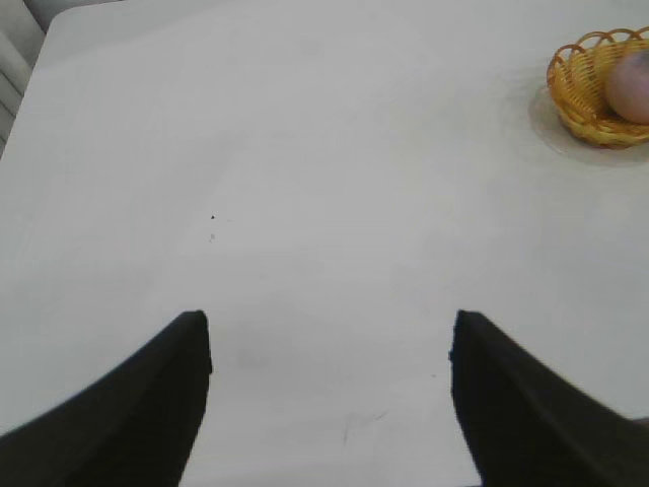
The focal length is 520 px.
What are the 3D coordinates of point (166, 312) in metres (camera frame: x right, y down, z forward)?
(-0.130, 0.066, 0.417)

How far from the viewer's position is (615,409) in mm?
356

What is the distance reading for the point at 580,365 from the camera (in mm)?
375

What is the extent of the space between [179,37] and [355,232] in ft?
1.170

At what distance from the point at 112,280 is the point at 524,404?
1.351ft

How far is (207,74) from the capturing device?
0.588 m

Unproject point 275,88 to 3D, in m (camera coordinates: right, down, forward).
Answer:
(-0.060, -0.153, 0.568)

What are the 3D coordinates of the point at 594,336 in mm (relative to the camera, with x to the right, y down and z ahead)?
(193, 78, 387)

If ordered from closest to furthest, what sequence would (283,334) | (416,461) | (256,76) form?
(416,461) → (283,334) → (256,76)

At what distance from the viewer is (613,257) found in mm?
425

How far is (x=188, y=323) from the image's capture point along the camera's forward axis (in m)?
0.110

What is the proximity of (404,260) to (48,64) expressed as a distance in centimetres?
48.1

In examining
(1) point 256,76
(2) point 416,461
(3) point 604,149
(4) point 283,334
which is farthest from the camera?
(1) point 256,76

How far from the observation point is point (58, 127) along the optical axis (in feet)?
1.805

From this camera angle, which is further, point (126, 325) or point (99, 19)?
point (99, 19)

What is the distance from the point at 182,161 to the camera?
1.680 ft

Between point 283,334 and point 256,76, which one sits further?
point 256,76

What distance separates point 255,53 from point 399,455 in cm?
45.7

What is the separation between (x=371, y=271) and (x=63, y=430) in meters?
0.362

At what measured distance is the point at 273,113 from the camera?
21.48 inches

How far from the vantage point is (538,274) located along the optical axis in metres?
0.419

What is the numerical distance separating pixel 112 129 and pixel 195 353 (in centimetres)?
49.3

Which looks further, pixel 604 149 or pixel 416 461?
pixel 604 149
